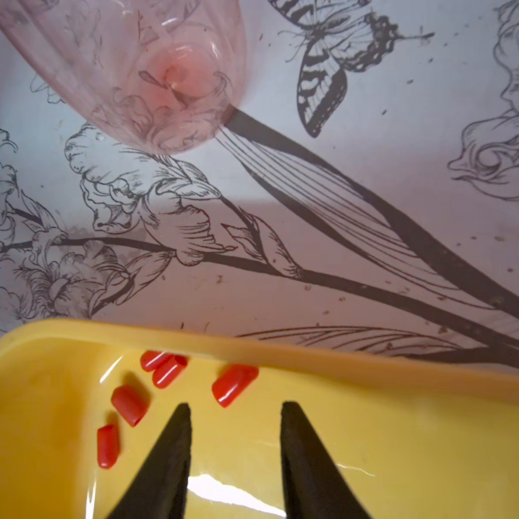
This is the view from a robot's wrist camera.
Q: For the fingers to point straight at the shallow yellow plastic storage box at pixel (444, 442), how much horizontal and vertical travel is needed?
A: right: 3.3 inches, down: 1.1 inches
Q: how much further forward from fingertips to the shallow yellow plastic storage box
A: 0.5 inches
